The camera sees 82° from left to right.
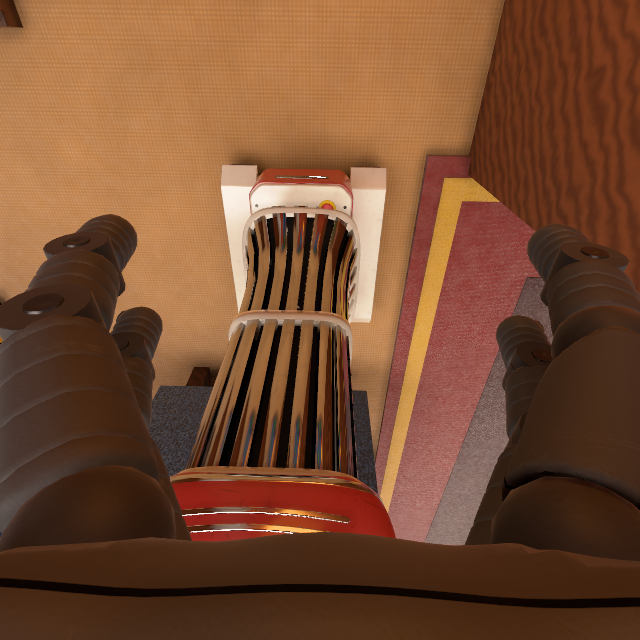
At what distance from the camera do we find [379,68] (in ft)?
3.270

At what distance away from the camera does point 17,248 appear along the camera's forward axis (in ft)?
4.380

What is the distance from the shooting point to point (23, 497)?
1.70 inches

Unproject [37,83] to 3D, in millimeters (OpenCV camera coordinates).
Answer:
(-799, -669, 1035)

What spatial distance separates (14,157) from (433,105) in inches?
50.96

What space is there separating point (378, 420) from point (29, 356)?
1.884m

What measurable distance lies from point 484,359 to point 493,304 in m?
0.281

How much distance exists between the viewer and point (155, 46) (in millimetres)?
980

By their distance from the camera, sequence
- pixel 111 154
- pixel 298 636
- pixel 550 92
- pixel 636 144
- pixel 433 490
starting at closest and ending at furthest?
pixel 298 636, pixel 636 144, pixel 550 92, pixel 111 154, pixel 433 490

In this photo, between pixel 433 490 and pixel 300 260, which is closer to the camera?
pixel 300 260

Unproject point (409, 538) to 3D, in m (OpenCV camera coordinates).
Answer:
(0.614, 1.500, 2.511)

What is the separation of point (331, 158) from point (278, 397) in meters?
0.845

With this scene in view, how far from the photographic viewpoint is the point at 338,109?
1.055m

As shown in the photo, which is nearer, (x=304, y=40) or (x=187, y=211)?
(x=304, y=40)

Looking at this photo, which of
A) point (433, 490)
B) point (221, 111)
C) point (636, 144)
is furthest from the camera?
point (433, 490)

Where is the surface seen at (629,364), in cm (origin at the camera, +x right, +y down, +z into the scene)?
(5.1, 0.7, 6.0)

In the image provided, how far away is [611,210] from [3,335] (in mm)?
717

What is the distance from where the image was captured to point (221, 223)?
126.2cm

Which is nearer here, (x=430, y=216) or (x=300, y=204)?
(x=300, y=204)

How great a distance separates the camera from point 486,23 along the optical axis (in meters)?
0.937

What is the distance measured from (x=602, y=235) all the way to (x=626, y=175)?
0.088 m

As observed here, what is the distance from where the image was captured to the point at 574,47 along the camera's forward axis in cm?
64.6

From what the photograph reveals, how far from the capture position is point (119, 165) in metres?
1.159
